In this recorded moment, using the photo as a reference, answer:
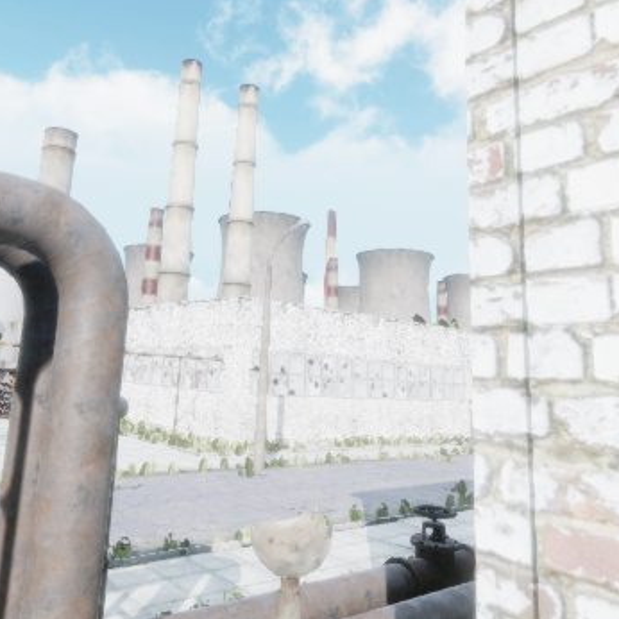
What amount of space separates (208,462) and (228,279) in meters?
30.9

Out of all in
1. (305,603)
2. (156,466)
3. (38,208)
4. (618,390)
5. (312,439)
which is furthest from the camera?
(312,439)

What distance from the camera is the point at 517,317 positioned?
2.92 m

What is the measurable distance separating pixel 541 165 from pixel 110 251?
3385mm

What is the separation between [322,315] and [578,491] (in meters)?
32.5

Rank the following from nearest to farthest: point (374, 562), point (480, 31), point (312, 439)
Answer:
point (480, 31), point (374, 562), point (312, 439)

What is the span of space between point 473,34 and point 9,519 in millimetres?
5374

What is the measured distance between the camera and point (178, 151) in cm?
5103

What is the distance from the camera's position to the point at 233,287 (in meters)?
54.2

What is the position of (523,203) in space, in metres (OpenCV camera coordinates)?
(1.05, -0.55, 2.95)

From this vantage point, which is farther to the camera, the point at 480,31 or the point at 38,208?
the point at 38,208

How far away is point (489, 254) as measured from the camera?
3063 mm

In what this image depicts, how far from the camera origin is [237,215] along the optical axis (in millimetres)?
55147

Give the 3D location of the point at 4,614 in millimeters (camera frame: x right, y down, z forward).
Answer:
(-2699, 2647, 5049)

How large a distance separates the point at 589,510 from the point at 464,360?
4356cm

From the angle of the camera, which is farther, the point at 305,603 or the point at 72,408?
the point at 305,603

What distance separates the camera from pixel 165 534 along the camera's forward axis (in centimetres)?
1410

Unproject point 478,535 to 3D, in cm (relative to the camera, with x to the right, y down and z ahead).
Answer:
(79, 107, 298)

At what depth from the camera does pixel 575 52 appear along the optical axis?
9.25 feet

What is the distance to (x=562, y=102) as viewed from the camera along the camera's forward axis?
2.85 metres

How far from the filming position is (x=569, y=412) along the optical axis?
107 inches

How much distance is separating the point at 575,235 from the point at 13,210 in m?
3.80

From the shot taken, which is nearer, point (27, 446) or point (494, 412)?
point (494, 412)
